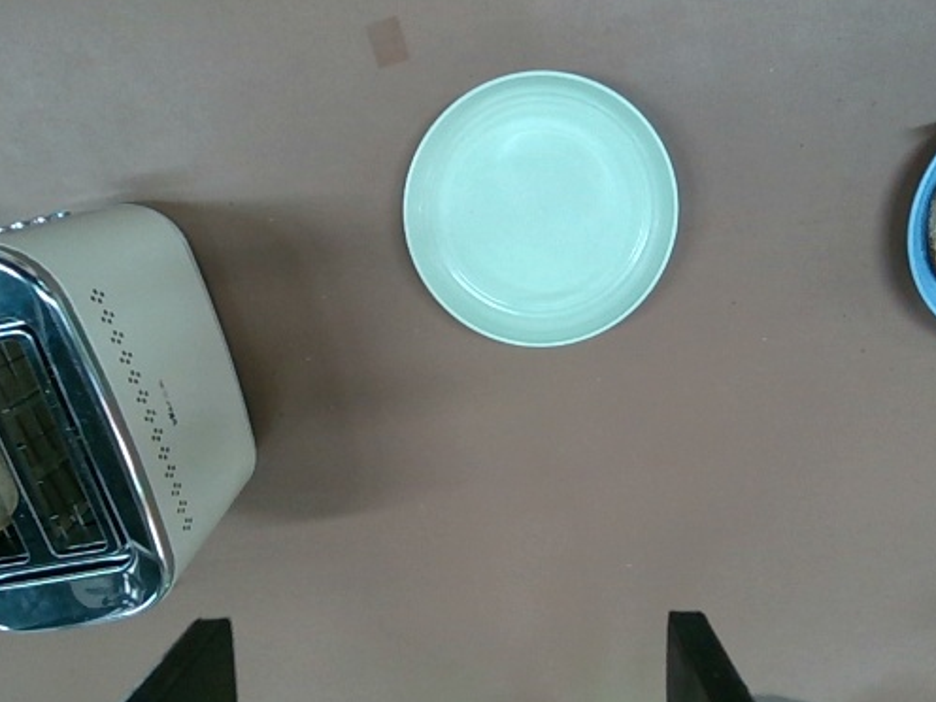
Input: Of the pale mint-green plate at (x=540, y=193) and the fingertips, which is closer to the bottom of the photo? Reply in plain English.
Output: The fingertips are closer to the bottom edge than the pale mint-green plate at (x=540, y=193).
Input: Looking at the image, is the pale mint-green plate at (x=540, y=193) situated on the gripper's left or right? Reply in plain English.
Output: Aligning the TCP with the pale mint-green plate at (x=540, y=193) requires a shift to the right.
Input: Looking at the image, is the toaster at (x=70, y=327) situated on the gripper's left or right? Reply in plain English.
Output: Aligning the TCP with the toaster at (x=70, y=327) requires a shift to the left.
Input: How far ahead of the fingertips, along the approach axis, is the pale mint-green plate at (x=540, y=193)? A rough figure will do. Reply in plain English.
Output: In the gripper's forward direction, the gap from the tips to the pale mint-green plate at (x=540, y=193) measures 0.39 m.
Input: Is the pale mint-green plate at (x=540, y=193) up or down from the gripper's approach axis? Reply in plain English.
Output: To aim directly at the pale mint-green plate at (x=540, y=193), the end effector must shift, in its own frame, up.
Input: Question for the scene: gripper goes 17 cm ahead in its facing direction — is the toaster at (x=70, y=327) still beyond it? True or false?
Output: true
